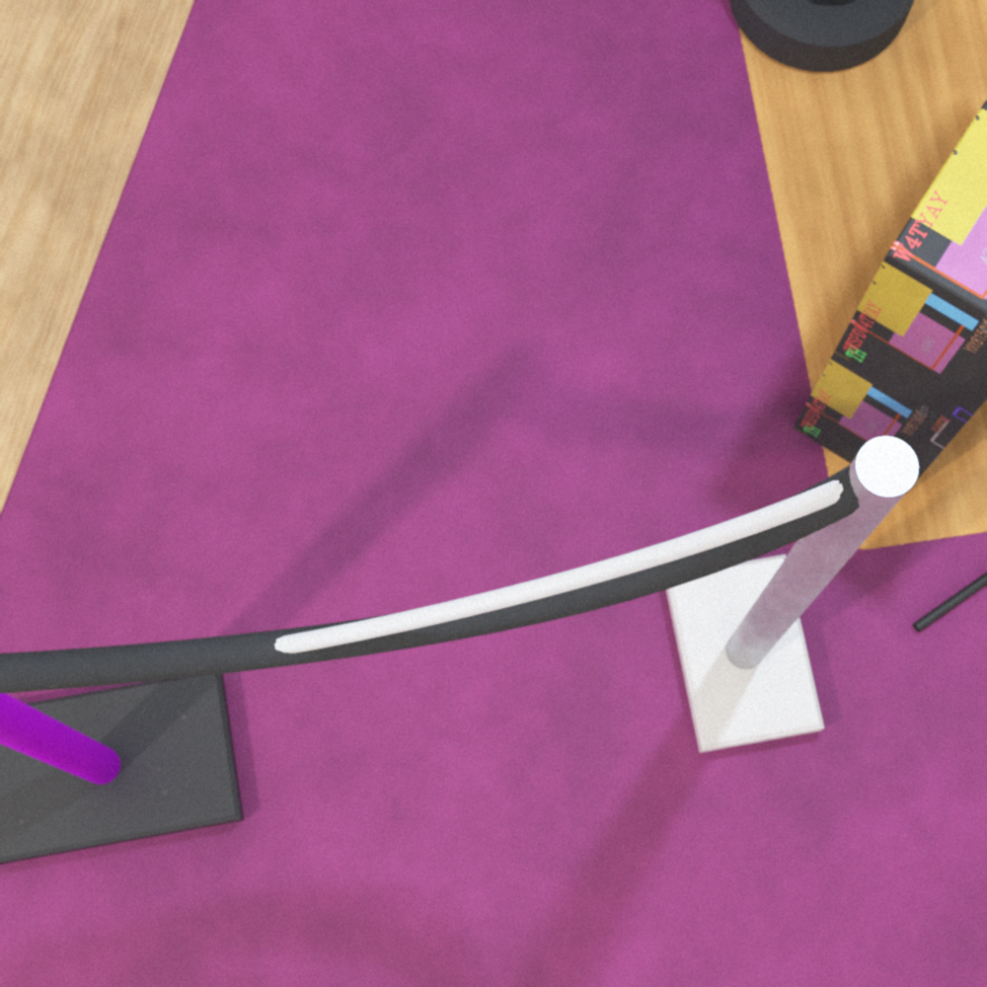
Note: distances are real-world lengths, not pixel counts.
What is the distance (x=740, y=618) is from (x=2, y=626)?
1.139 feet

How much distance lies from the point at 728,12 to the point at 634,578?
1.409ft

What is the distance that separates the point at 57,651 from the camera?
1.952 ft

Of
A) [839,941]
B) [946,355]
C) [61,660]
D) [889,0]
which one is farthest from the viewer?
[889,0]

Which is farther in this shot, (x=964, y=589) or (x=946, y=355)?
(x=964, y=589)

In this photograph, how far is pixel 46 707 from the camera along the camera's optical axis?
83.7cm

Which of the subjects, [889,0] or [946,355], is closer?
[946,355]

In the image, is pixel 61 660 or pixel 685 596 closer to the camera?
pixel 61 660

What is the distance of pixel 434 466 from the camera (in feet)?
2.89

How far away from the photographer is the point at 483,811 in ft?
2.75

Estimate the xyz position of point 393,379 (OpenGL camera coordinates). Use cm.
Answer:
(-4.9, 5.6, -89.1)

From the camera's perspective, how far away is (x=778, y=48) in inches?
36.00

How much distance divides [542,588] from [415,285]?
1.082ft

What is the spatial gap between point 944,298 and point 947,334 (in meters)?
0.03

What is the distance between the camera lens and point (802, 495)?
0.55 m

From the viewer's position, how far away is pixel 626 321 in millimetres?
897

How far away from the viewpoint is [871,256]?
90.4 centimetres

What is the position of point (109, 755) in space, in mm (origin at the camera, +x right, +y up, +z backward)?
(-170, -116, -808)

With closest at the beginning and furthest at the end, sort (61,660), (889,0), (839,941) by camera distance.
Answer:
(61,660) < (839,941) < (889,0)

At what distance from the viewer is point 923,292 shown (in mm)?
673

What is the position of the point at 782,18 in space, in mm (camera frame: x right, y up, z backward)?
(142, 234, -898)

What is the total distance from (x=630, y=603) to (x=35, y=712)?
297mm

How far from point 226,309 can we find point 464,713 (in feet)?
0.76
